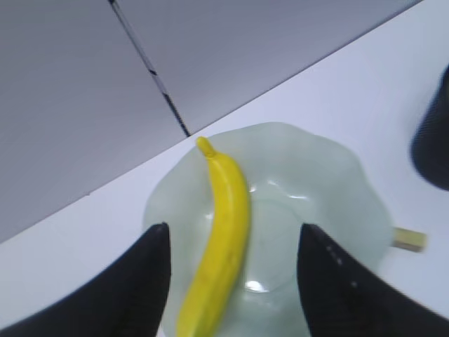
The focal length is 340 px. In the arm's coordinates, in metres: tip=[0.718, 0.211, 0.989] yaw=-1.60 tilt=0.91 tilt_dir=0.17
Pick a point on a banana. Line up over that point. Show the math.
Banana: at (223, 218)
Where the gripper would land: (286, 312)
Offset right in the picture ≈ -0.050 m
Offset up in the picture ≈ 0.078 m
Picture right, in the arm's axes = (cos(yaw), sin(yaw)) = (cos(-1.60), sin(-1.60)) = (-0.029, -1.000)
Picture up, in the arm's axes = (-sin(yaw), cos(yaw)) = (1.000, -0.029)
Move = offset right * picture right + offset up * picture up = -0.050 * (-0.029, -1.000) + 0.078 * (1.000, -0.029) = (0.079, 0.048) m
Goal = tip + move = (0.718, 0.211) + (0.079, 0.048) = (0.797, 0.259) m
Length of the move = sqrt(0.079^2 + 0.048^2) = 0.092 m
Lined up before the move (within 0.02 m)? 0.092 >= 0.02, so no
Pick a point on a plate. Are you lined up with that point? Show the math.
Plate: at (330, 203)
Where the gripper would land: (286, 312)
Offset right in the picture ≈ 0.049 m
Offset up in the picture ≈ 0.092 m
Picture right, in the arm's axes = (cos(yaw), sin(yaw)) = (cos(-1.60), sin(-1.60)) = (-0.029, -1.000)
Picture up, in the arm's axes = (-sin(yaw), cos(yaw)) = (1.000, -0.029)
Move = offset right * picture right + offset up * picture up = 0.049 * (-0.029, -1.000) + 0.092 * (1.000, -0.029) = (0.091, -0.052) m
Goal = tip + move = (0.718, 0.211) + (0.091, -0.052) = (0.809, 0.159) m
Length of the move = sqrt(0.091^2 + (-0.052)^2) = 0.105 m
Lined up (within 0.02 m)? 0.105 >= 0.02, so no
